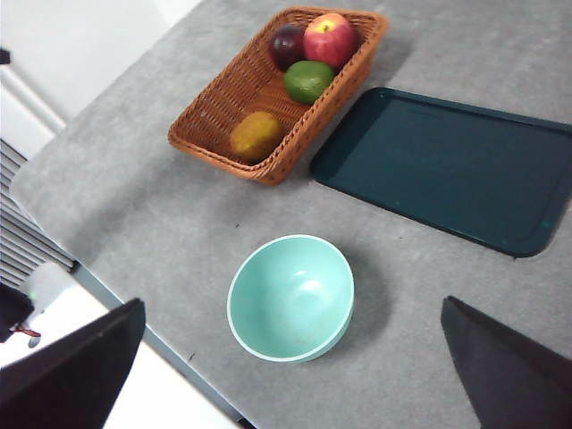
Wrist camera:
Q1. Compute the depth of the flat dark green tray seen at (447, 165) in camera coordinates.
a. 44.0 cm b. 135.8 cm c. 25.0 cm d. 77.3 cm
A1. a.

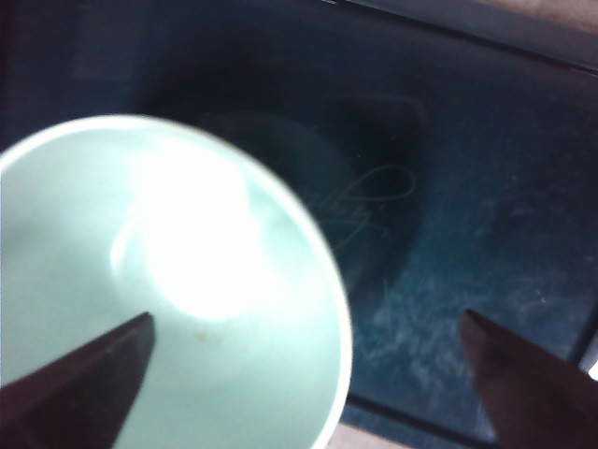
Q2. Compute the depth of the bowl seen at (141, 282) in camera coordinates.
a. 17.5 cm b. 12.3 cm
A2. a.

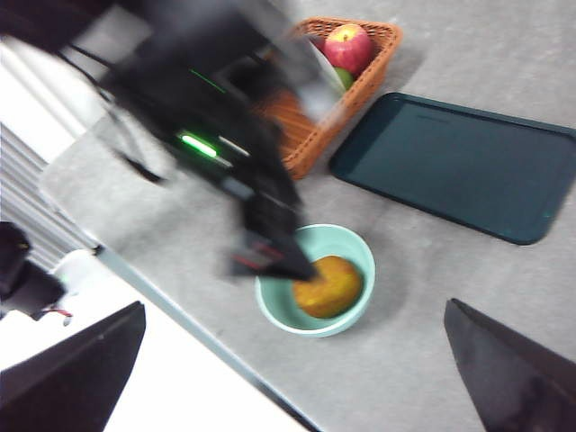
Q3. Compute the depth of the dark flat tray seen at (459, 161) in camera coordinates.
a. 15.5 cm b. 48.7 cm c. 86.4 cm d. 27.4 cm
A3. b.

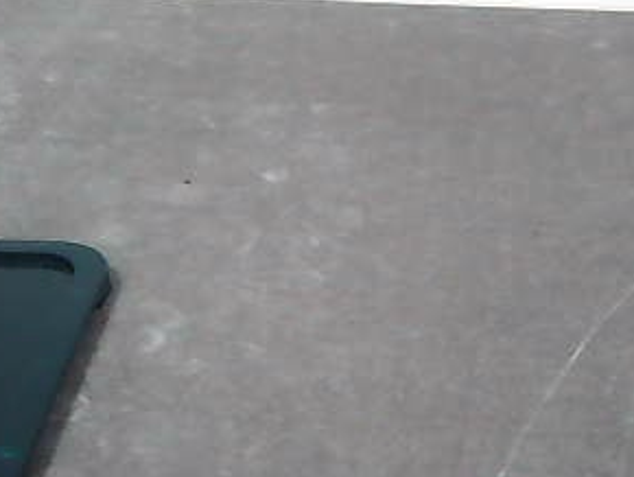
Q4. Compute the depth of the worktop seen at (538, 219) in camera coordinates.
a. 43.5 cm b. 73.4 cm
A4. a.

